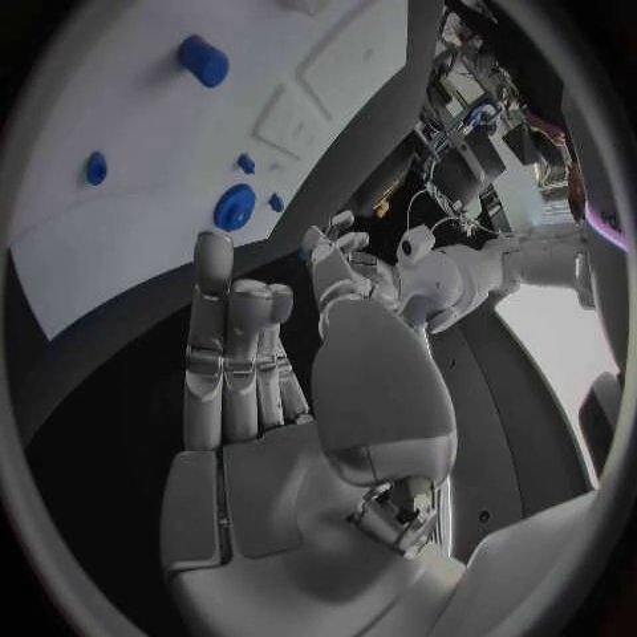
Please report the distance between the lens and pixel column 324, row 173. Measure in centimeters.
34 cm.
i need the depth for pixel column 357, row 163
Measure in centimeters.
41 cm.
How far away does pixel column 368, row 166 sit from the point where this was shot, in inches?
19 in.
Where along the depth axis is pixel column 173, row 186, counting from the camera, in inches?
4 in.
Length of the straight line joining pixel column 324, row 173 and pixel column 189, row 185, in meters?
0.29 m.
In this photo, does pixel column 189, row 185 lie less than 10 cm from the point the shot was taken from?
No.
